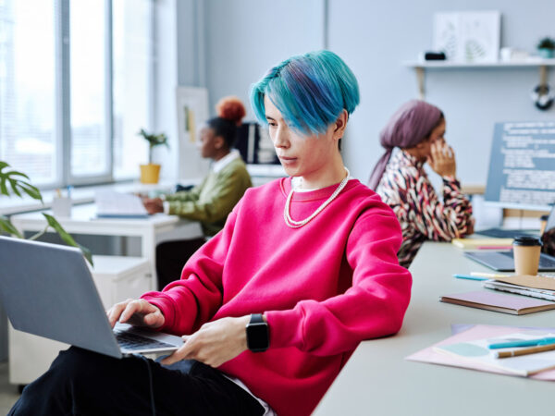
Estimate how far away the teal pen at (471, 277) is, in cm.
153.8
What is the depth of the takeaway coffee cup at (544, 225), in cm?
235.8
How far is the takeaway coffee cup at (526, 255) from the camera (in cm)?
155.0
